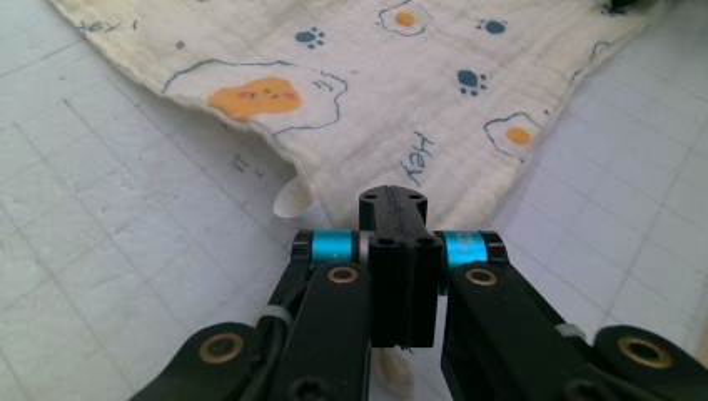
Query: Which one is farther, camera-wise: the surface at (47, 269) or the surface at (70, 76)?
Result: the surface at (70, 76)
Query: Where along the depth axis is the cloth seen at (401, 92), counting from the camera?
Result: 17.0 cm
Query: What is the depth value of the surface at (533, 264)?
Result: 13.3 cm
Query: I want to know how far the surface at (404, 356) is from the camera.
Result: 11.3 cm
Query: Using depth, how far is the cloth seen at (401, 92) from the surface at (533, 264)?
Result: 9.4 cm
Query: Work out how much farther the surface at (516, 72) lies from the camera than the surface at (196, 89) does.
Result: 2.8 cm
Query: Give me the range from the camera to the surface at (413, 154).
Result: 15.3 cm
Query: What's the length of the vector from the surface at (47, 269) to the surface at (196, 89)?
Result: 8.8 cm
